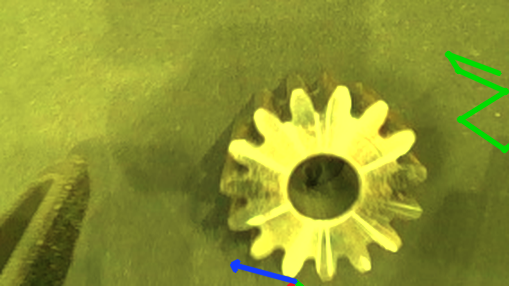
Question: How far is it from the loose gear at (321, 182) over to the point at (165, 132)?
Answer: They're about 41 millimetres apart.

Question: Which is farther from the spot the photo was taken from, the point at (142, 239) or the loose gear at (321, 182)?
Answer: It would be the point at (142, 239).

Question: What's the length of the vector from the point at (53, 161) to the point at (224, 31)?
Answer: Around 54 millimetres, point to point.

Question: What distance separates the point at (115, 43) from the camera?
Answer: That's 138 millimetres.

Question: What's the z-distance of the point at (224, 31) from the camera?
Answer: Its depth is about 136 millimetres.

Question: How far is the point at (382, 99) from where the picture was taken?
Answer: 139 millimetres, roughly.

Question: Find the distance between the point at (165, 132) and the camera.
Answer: The camera is 143 millimetres from the point at (165, 132).

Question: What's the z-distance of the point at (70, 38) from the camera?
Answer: Somewhere near 138 millimetres.

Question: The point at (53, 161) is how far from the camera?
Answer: The camera is 146 millimetres from the point at (53, 161).

